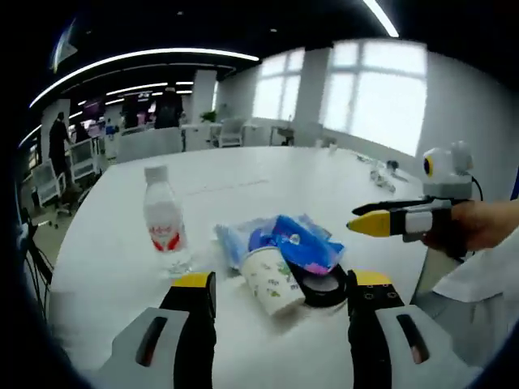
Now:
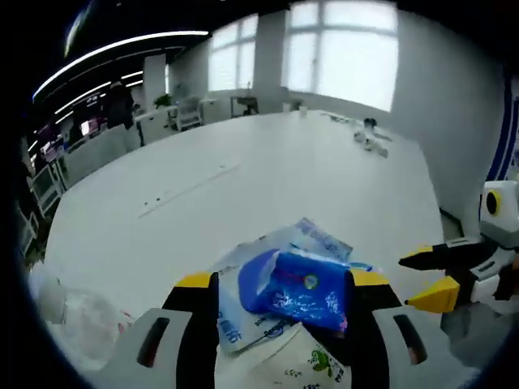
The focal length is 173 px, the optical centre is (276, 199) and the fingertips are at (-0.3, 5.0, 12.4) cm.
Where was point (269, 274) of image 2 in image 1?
[270, 230]
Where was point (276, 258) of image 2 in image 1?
[277, 219]
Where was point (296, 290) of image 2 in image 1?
[284, 241]
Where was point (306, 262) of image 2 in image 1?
[294, 226]
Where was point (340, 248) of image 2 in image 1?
[323, 233]
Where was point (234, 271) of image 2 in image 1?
[248, 230]
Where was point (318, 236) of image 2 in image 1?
[310, 224]
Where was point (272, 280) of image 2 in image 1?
[271, 233]
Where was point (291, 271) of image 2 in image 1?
[284, 229]
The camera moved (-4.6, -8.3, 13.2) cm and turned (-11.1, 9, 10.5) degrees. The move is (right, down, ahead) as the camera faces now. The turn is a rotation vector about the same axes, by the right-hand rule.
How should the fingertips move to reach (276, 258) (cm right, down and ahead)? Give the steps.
In image 1: (277, 219)
Lens distortion: small
Without the rotation = (277, 219) rotated by (11.1, -9, -10.5) degrees = (250, 188)
Parallax in y = 188 − 258 = -70 px
Pixels from centre = 188 − 199 = -11 px
Depth = (focal length × move down − pixels from centre × move ahead) / parallax = (173 × (-8.3) − (-11) × 13.2) / (-70) = (-1435.9 − (-145.2)) / (-70) = -1290.7 / (-70) = 18.4 cm
Right of the camera ≈ 0.1 cm
Down from the camera ≈ 6.5 cm
From the fingertips = (right, down, depth) − fingertips = (0.1, 6.5, 18.4) − (-0.3, 5.0, 12.4) = (0.4, 1.5, 6.0) cm
Between the fingers? no
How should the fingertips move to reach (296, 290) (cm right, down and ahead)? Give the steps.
In image 1: (284, 241)
Lens distortion: too large to triangulate
Depth ≈ 16.9 cm
Right of the camera ≈ 2.2 cm
Down from the camera ≈ 9.9 cm
From the fingertips = (right, down, depth) − fingertips = (2.2, 9.9, 16.9) − (-0.3, 5.0, 12.4) = (2.5, 4.9, 4.5) cm
Between the fingers? no
